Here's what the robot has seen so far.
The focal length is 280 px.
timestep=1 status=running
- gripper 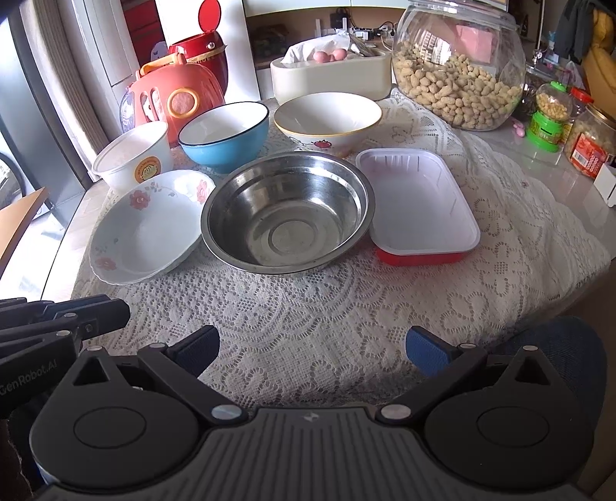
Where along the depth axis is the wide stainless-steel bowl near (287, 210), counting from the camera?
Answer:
34.0cm
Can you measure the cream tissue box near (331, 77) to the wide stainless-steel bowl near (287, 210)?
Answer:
30.4cm
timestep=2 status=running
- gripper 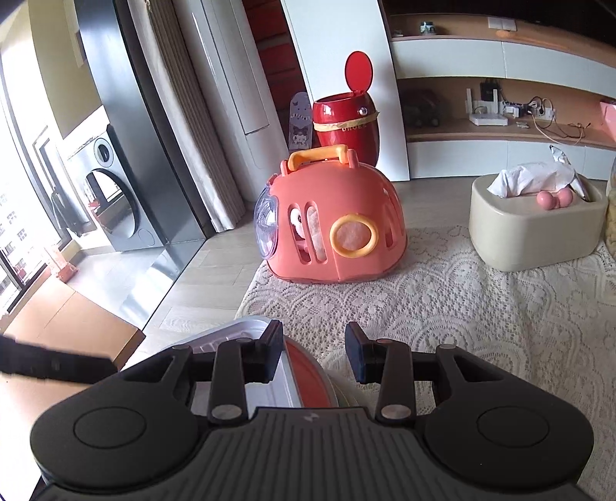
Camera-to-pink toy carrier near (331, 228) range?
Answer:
34.4cm
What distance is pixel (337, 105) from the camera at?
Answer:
96.8cm
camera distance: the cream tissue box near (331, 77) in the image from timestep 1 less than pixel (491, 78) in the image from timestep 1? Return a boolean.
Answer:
false
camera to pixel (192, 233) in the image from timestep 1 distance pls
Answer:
32.6cm
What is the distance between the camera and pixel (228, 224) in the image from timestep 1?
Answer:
29.9cm
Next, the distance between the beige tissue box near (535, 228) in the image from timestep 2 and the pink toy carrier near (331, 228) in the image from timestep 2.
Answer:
26.6cm
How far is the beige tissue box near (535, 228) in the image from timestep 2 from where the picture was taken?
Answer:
28.0cm
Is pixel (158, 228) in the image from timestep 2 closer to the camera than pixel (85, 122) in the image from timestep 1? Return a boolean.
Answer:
false
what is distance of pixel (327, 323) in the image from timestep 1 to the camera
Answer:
25.1cm
